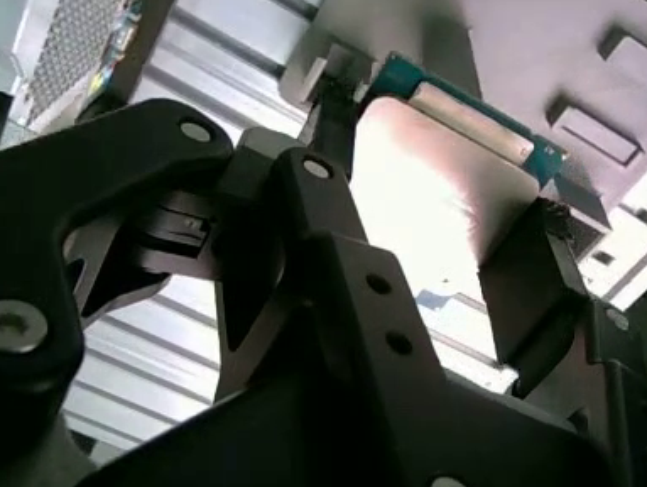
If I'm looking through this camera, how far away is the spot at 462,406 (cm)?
About 7.4cm from the camera.

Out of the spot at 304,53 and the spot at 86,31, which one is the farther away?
I think the spot at 304,53.

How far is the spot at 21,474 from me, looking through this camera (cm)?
6.5cm from the camera.

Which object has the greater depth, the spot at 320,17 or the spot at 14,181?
I'd go with the spot at 320,17.

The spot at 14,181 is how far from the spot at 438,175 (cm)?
That's roughly 8.4cm.

